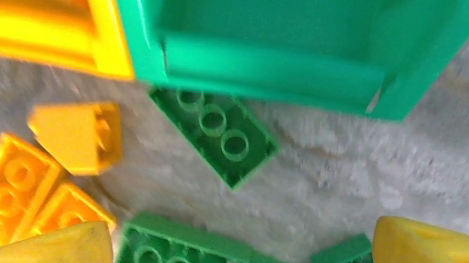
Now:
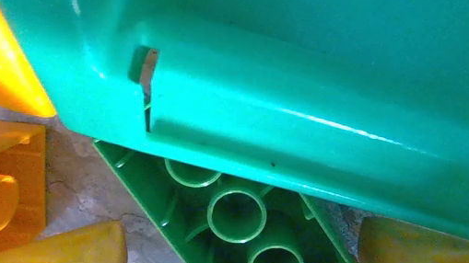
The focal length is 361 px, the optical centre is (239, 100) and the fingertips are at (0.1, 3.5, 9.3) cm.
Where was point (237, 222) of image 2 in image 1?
[213, 126]
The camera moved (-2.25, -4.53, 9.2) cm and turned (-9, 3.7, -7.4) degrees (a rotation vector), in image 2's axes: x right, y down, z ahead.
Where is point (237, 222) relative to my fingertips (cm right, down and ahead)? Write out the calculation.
Match in image 1: (213, 126)
Lens distortion: small
Corrected for the turn = (213, 126) rotated by (9, -3.7, 7.4) degrees = (190, 64)
Parallax in y = 64 - 222 = -158 px
Pixels from centre = 64 - 100 = -36 px
Depth = (focal length × move down - pixels from centre × move ahead) / parallax = (361 × (-4.53) - (-36) × 9.2) / (-158) = (-1635.33 - (-331.2)) / (-158) = -1304.13 / (-158) = 8.3 cm
Right of the camera = (x - centre x) × depth / focal length = (237 - 239) × 8.3 / 361 = 0.0 cm
Down from the camera = (y - centre y) × depth / focal length = (222 - 100) × 8.3 / 361 = 2.8 cm
From the fingertips = (right, down, depth) - fingertips = (0.0, 2.8, 8.3) - (0.1, 3.5, 9.3) = (-0.1, -0.7, -1.0) cm
Between the fingers? maybe
